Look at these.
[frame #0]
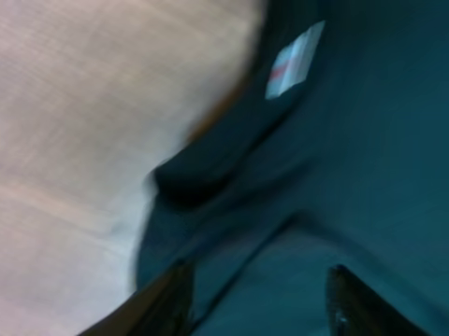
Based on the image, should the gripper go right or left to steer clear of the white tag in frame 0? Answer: Left.
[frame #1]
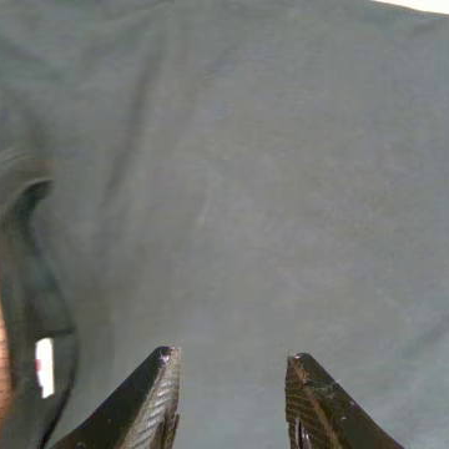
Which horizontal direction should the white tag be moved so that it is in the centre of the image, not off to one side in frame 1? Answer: Right.
